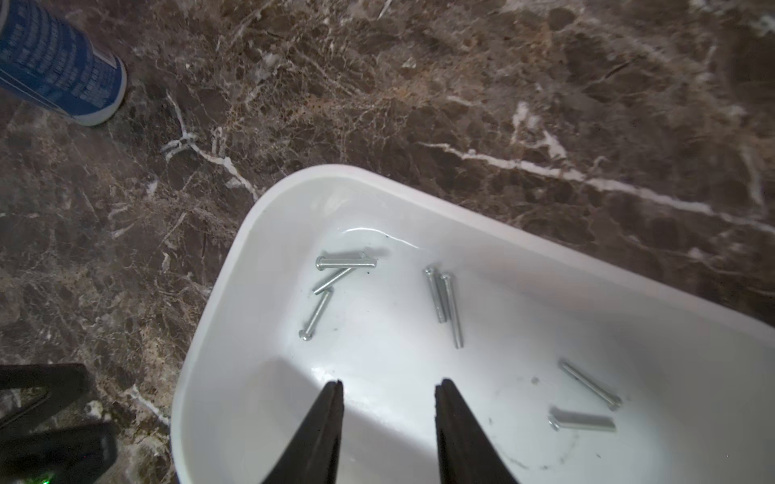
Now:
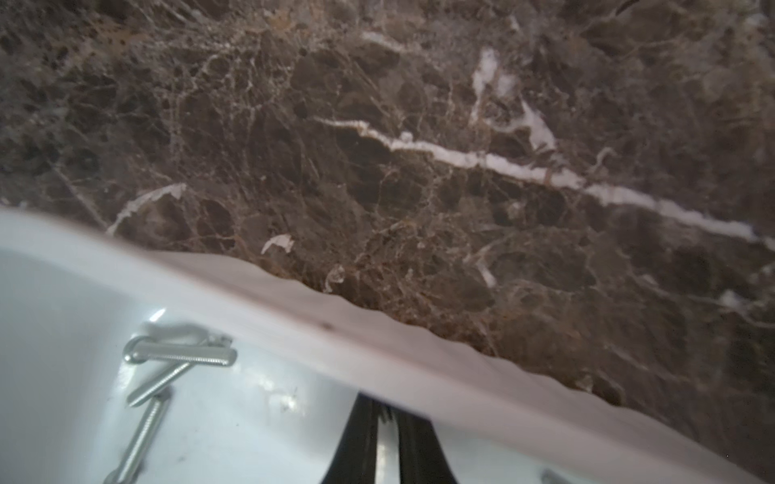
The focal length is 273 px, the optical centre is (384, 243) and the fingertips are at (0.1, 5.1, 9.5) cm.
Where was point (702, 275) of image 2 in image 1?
[674, 237]
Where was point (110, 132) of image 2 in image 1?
[309, 152]
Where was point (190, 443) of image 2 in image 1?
[341, 320]
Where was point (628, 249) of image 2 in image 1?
[618, 219]
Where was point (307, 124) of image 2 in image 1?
[414, 146]
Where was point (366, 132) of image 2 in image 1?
[448, 149]
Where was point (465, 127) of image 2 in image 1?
[508, 145]
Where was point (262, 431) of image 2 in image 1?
[383, 315]
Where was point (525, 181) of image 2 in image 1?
[546, 176]
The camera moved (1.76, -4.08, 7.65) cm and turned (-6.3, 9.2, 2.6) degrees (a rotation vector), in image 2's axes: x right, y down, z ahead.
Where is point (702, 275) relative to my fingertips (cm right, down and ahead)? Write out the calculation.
Same point in image 1: (674, 237)
Lens distortion: small
With the camera's turn undone = (674, 237) rotated by (6.3, -9.2, -2.6) degrees = (595, 199)
Shift in x = 595 - 702 = -107 px
Pixels from centre = 595 - 384 = 211 px
Depth = (focal length * move right - pixels from centre * move ahead) / shift = (273 * 1.76 - 211 * 7.65) / (-107) = (480.48 - 1614.15) / (-107) = -1133.67 / (-107) = 10.6 cm
Right of the camera ~ 12.5 cm
Down from the camera ~ 1.2 cm
Offset = (right, down, depth) - fingertips = (12.5, 1.2, 10.6) - (0.1, 5.1, 9.5) = (12.4, -3.9, 1.1) cm
Between the fingers? no
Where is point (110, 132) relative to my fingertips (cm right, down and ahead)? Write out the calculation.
Same point in image 1: (309, 152)
Lens distortion: small
With the camera's turn undone = (309, 152) rotated by (6.3, -9.2, -2.6) degrees = (249, 115)
Shift in x = 249 - 110 = 139 px
Pixels from centre = 249 - 384 = -135 px
Depth = (focal length * move right - pixels from centre * move ahead) / shift = (273 * 1.76 - (-135) * 7.65) / 139 = (480.48 - (-1032.75)) / 139 = 1513.23 / 139 = 10.9 cm
Right of the camera ~ -11.0 cm
Down from the camera ~ -4.1 cm
Offset = (right, down, depth) - fingertips = (-11.0, -4.1, 10.9) - (0.1, 5.1, 9.5) = (-11.1, -9.2, 1.4) cm
Between the fingers? no
